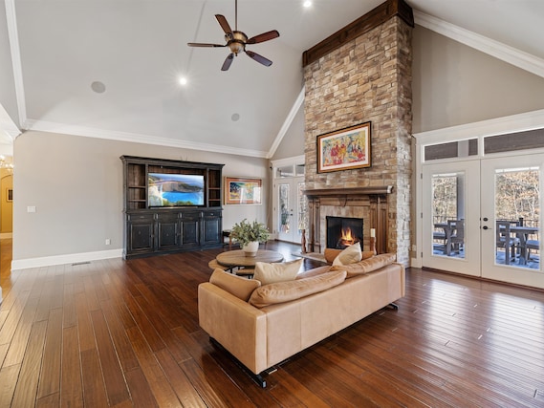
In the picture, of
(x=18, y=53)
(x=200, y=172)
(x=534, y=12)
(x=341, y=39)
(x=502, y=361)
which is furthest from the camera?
(x=200, y=172)

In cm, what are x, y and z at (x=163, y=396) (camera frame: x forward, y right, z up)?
(187, -77, -137)

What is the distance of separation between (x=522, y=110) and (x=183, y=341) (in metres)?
5.65

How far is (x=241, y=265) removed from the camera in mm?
3545

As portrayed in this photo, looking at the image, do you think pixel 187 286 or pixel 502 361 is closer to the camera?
pixel 502 361

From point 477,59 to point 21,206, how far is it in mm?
8948

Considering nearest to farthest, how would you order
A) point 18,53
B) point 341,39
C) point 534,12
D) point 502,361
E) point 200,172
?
point 502,361 → point 534,12 → point 18,53 → point 341,39 → point 200,172

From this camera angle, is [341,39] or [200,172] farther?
[200,172]

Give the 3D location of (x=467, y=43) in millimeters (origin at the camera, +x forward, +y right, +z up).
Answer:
(4530, 3337, 2738)

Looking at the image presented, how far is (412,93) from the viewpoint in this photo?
5.30 m

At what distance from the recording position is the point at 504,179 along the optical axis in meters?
4.28

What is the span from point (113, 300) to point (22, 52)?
179 inches

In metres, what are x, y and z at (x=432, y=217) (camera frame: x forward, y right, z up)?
(5.11, 3.09, -0.26)

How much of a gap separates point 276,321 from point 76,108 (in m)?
6.26

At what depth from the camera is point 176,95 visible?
6.16 metres

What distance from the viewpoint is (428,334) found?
2.72 m

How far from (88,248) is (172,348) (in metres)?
4.85

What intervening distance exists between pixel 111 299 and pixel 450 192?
19.2ft

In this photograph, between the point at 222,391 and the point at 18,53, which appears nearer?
the point at 222,391

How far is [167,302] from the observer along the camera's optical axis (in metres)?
3.58

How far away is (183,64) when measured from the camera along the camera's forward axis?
5536 mm

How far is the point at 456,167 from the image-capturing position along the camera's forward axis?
15.7 ft

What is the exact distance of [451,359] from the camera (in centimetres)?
229
